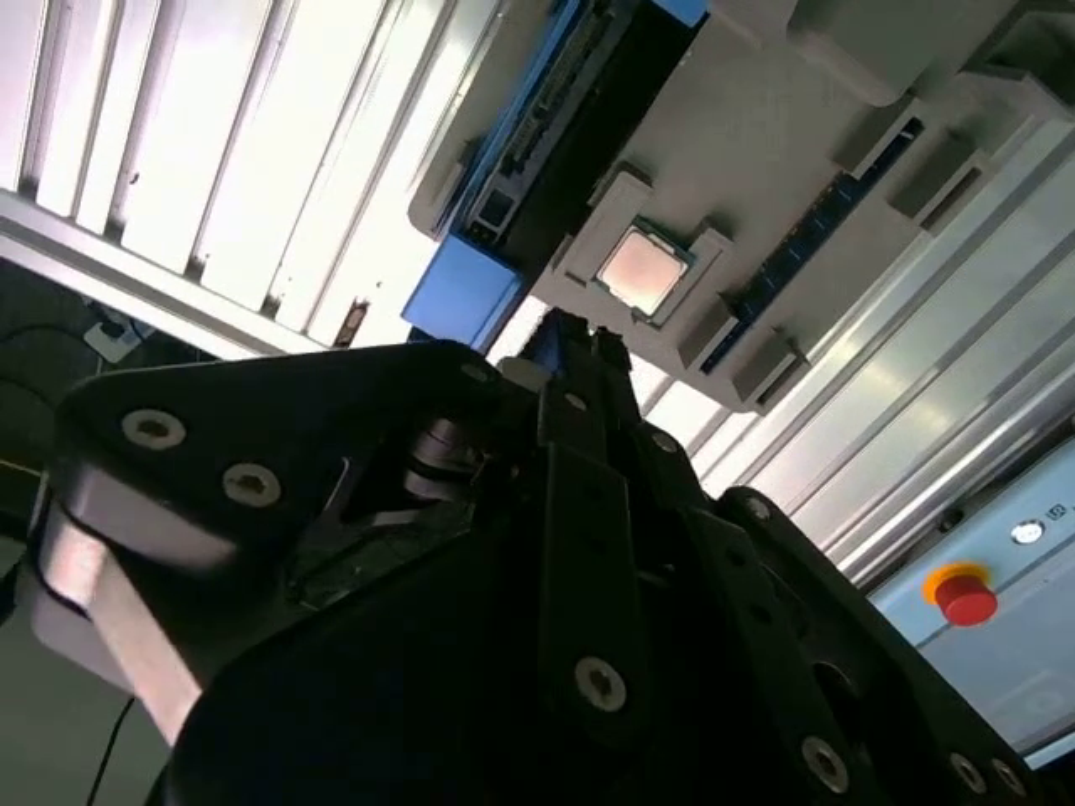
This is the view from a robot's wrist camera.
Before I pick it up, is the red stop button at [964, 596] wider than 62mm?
no
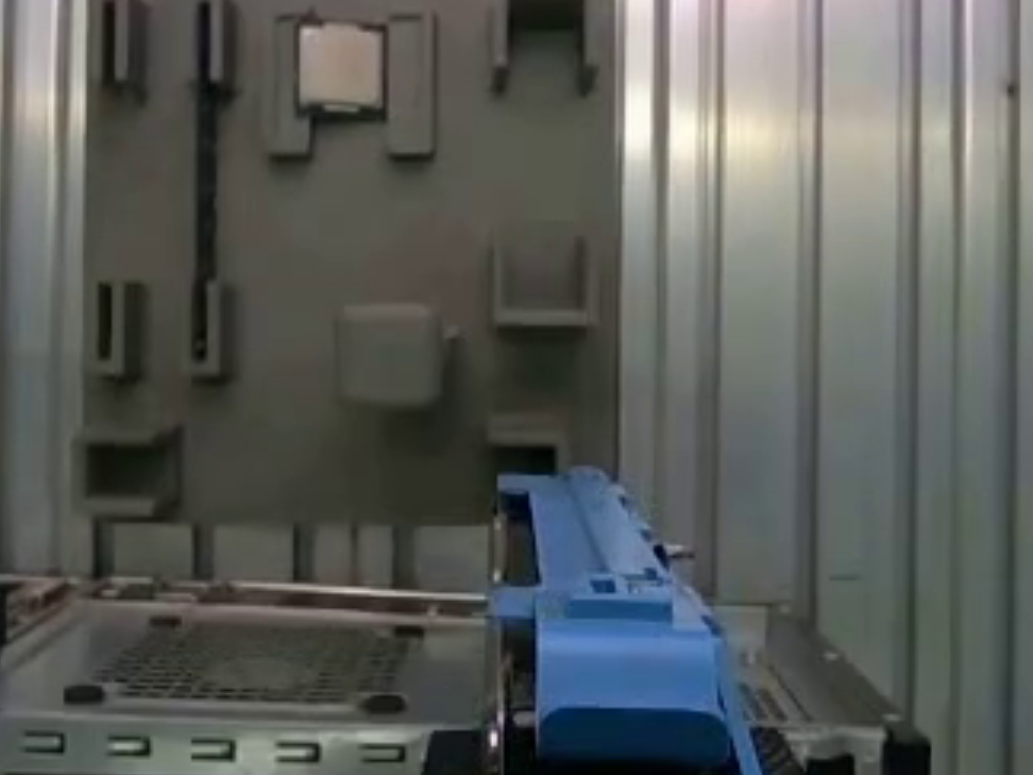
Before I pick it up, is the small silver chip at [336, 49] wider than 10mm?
yes
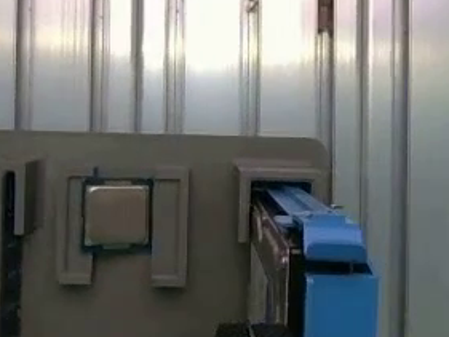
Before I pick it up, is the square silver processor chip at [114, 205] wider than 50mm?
no
